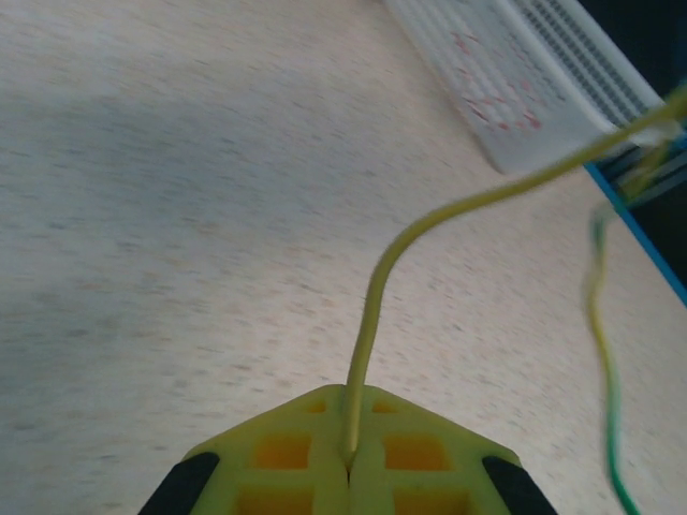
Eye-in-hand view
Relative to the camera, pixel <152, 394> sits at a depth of 17 centimeters.
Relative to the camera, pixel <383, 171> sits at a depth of 33 centimeters.
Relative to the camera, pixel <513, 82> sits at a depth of 37 centimeters.
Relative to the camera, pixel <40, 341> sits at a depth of 16 centimeters.
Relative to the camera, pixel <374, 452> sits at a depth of 7 centimeters.
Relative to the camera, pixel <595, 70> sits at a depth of 52 centimeters.
